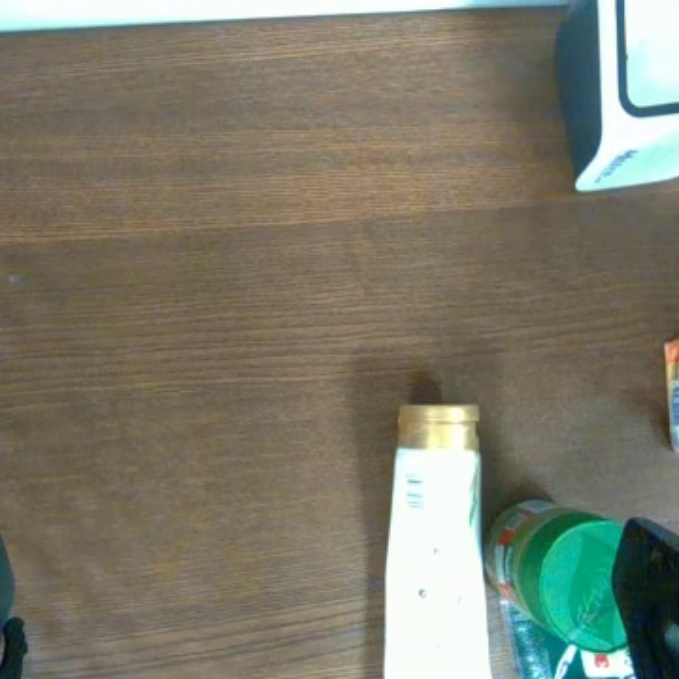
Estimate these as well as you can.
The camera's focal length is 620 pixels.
For the next grasp on the white barcode scanner seen at <647, 49>, shift left or shift right? right
What's the remaining forward stroke to the white barcode scanner seen at <647, 49> (inches)? 12.8
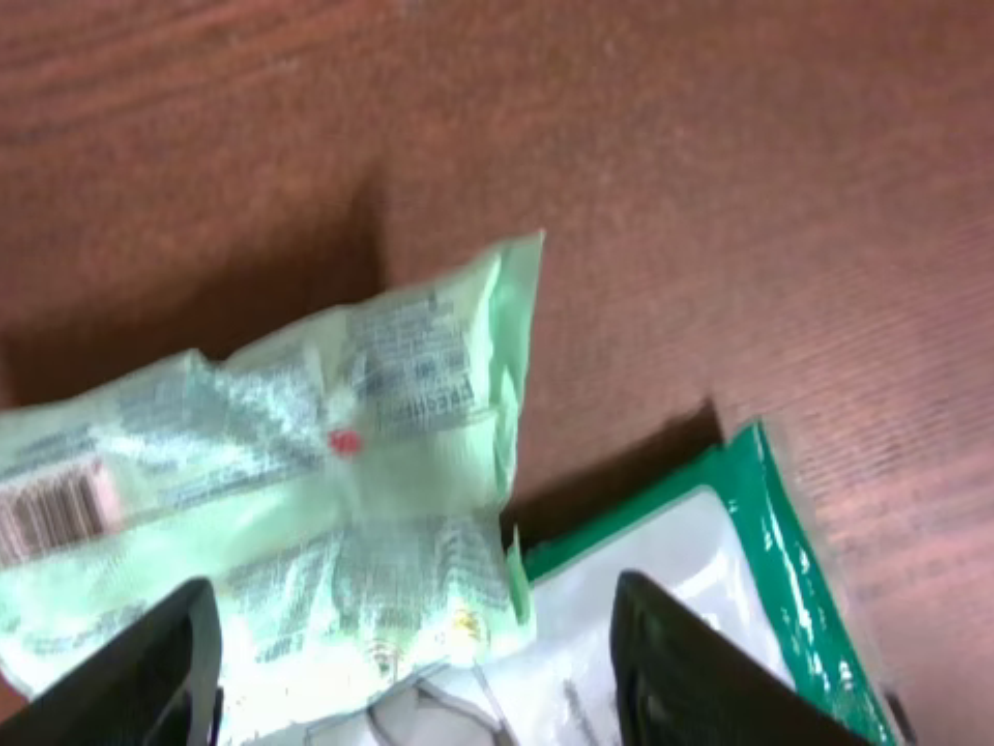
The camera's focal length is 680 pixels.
For the next grasp on the barcode seen at <42, 514>, shift left or shift right? left
What's the remaining forward stroke to the pale green printed pouch seen at <286, 465> (inches)? 1.1
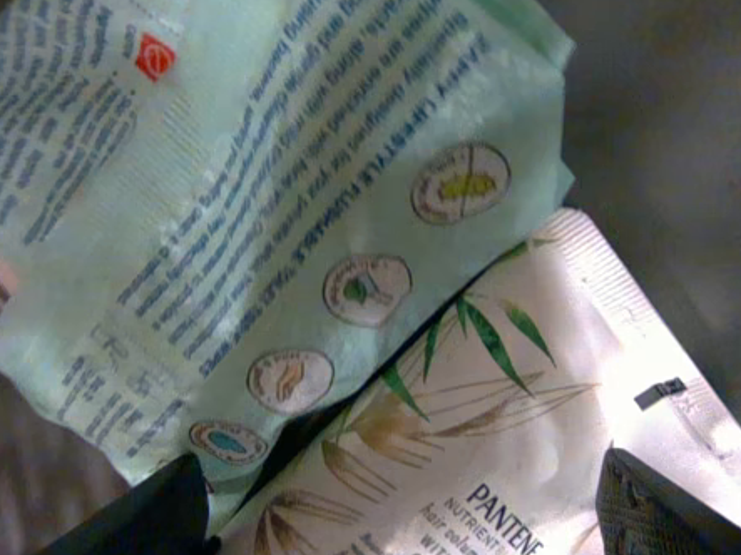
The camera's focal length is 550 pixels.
For the next grasp on the pale green printed pouch seen at <235, 166>, shift left or shift right? left
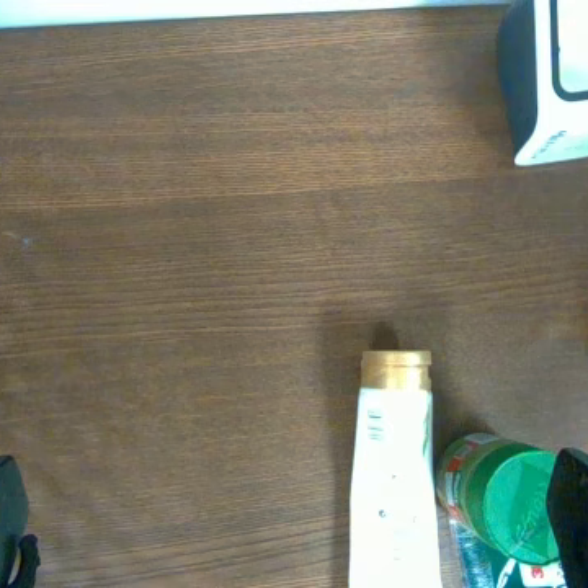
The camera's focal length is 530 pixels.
For the next grasp on the white barcode scanner seen at <577, 43>, shift left or shift right? right
